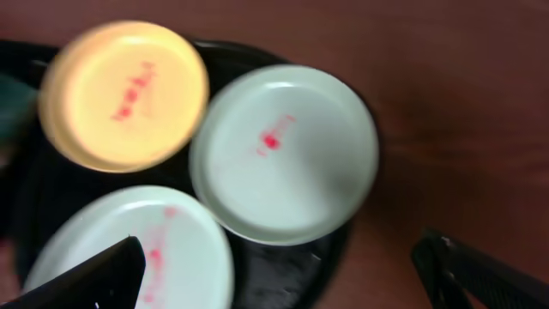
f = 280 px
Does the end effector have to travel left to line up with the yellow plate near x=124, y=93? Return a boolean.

true

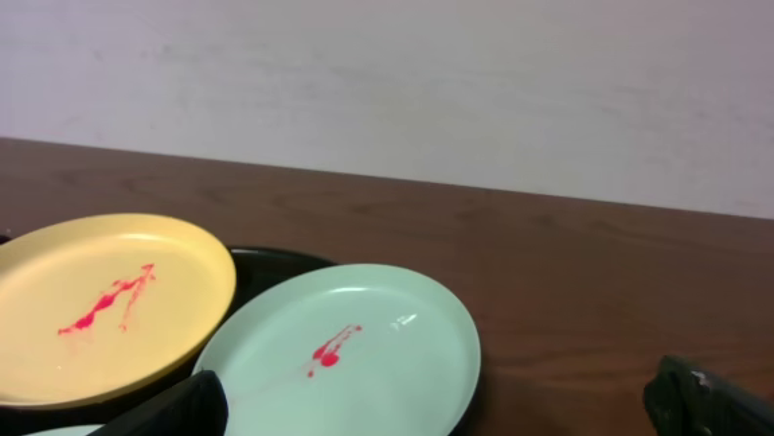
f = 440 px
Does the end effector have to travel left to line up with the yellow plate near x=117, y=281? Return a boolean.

true

